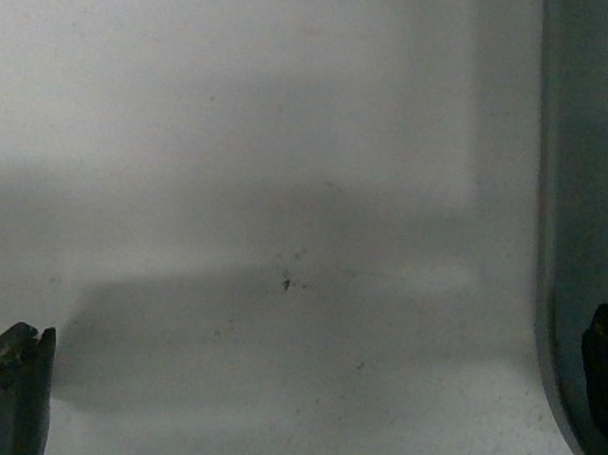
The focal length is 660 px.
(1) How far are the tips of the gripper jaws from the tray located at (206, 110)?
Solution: 4.1 centimeters.
